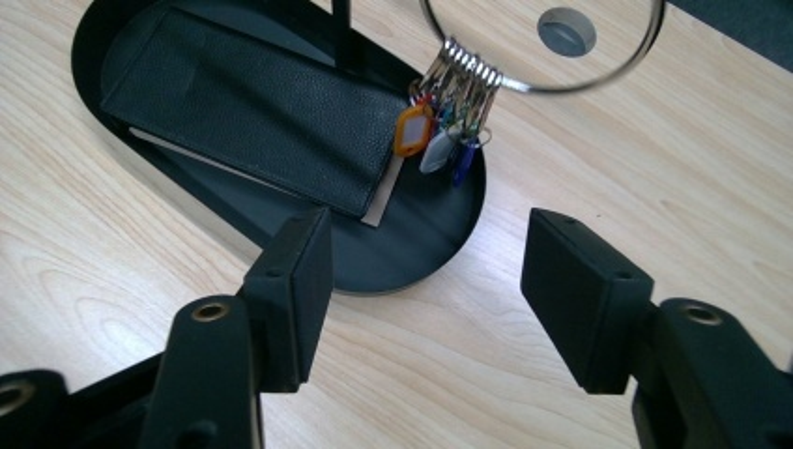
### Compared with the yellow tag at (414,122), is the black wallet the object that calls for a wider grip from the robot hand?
Yes

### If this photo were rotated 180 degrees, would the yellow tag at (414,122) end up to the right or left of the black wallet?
Left

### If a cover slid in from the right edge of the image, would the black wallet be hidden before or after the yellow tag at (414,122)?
After

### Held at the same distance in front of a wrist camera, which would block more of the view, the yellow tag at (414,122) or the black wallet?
The black wallet

